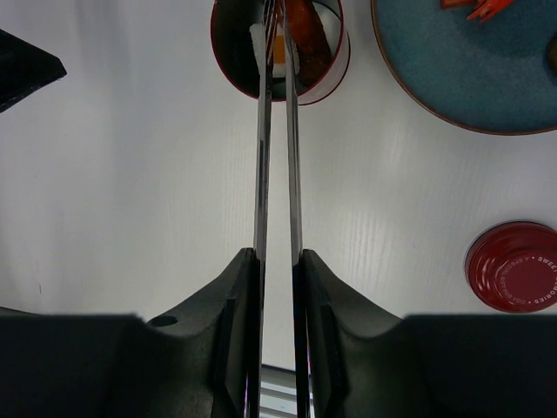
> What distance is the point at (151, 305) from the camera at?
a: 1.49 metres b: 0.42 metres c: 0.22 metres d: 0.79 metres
b
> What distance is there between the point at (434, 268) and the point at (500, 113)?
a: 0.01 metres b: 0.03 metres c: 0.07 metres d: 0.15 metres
d
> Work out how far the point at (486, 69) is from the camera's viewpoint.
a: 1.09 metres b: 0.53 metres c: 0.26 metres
c
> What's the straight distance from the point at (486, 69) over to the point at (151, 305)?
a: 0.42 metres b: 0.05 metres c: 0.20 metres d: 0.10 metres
a
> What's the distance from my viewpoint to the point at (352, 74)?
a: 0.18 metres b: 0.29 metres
b
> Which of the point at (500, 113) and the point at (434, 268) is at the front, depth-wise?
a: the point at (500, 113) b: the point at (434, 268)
a
